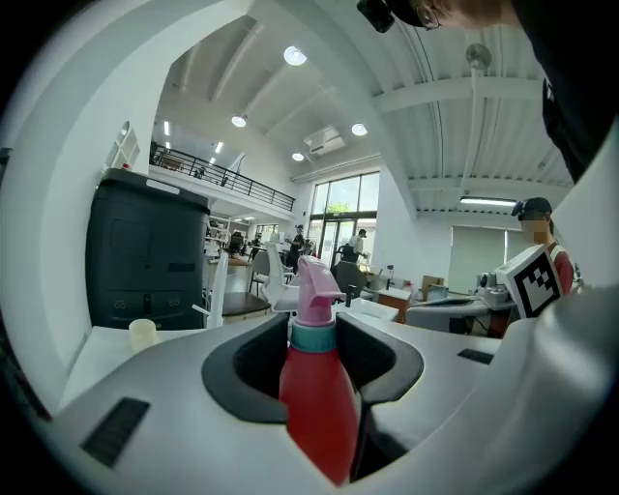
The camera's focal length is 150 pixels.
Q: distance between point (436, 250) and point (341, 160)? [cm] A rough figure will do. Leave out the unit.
463
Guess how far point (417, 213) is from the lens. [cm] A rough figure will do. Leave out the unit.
385
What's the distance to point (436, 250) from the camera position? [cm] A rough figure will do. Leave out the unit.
344
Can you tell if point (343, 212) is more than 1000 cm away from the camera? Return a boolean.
false
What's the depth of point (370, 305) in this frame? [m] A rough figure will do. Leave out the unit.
1.28
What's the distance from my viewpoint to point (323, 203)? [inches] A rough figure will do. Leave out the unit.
250
